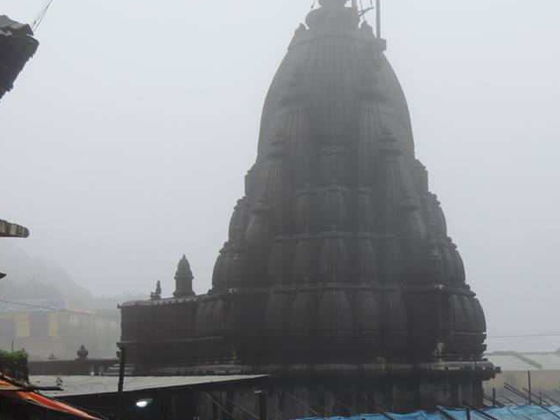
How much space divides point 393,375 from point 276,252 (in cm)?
511

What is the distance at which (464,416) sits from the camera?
77.8 ft

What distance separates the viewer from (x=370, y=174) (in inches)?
1188

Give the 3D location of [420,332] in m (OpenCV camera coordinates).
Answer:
(4.16, 3.65, 27.93)

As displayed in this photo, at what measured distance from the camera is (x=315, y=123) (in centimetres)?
3091

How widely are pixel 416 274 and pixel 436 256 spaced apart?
819 mm

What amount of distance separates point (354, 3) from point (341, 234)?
1152 cm

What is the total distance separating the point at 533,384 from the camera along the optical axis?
2827 inches

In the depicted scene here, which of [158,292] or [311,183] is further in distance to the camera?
[158,292]

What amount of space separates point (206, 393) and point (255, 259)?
6.81 m

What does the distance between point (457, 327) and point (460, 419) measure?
211 inches

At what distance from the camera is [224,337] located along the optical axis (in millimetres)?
28067

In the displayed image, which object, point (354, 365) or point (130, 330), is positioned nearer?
point (354, 365)

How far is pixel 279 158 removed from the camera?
3011 centimetres

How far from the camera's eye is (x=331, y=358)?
1050 inches

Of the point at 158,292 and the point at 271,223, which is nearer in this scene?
the point at 271,223

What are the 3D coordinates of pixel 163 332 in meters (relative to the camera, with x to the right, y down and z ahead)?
(-3.84, 4.04, 30.96)

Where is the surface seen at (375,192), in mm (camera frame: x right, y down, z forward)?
(3014, -546, 29957)

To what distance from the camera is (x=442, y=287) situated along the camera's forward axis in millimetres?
28264

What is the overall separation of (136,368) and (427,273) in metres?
10.3

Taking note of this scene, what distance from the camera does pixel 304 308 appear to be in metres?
27.3
